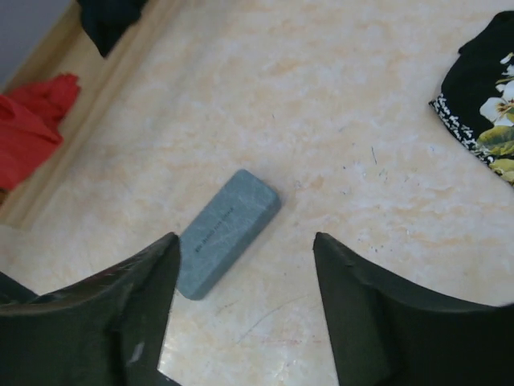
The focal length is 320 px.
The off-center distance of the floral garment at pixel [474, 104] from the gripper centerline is 0.248 meters to the right.
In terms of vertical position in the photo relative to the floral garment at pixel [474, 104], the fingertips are further down.
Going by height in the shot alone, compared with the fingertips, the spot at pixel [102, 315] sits lower.
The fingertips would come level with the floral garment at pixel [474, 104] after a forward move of 0.221 meters.
